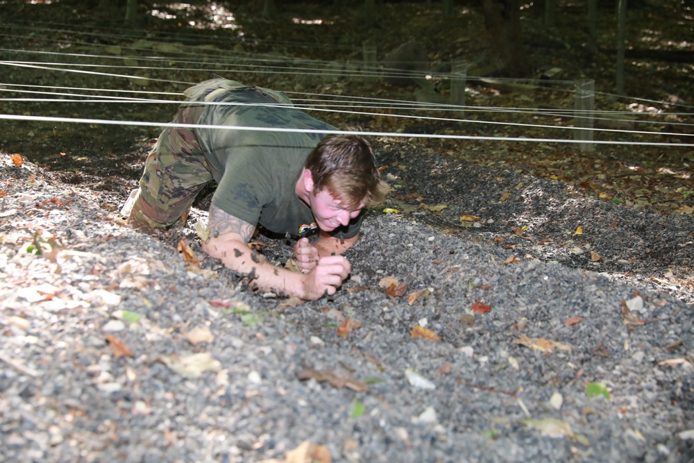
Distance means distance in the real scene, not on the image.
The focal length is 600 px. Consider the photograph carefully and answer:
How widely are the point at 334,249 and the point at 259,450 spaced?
187cm

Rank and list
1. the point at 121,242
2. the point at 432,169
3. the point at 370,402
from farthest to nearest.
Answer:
1. the point at 432,169
2. the point at 121,242
3. the point at 370,402

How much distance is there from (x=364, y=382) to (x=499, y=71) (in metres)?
8.32

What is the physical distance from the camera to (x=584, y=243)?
4.57 meters

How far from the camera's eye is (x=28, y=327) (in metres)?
2.40

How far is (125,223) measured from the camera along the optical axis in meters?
3.92

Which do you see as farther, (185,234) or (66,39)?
(66,39)

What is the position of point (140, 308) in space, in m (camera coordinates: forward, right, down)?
(2.60, -0.89, 0.33)

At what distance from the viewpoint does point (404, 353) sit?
2.72 meters

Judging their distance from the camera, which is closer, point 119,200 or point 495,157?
point 119,200

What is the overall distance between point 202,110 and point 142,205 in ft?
3.02

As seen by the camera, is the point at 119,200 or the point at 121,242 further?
the point at 119,200

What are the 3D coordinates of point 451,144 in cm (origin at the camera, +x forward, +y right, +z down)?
(700, 122, -101)

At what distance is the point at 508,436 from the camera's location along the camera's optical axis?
7.34ft

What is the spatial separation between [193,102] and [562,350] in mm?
2425

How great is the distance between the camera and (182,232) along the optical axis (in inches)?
166

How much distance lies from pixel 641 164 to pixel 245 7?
42.0 ft

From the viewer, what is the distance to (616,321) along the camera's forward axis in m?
3.03

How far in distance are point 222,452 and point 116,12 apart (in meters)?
14.3

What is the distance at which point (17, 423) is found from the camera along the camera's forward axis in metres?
1.95

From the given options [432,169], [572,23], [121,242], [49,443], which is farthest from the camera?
[572,23]

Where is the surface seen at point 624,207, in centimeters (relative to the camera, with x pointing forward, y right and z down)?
(498, 230, -20)

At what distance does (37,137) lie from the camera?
6.92 meters
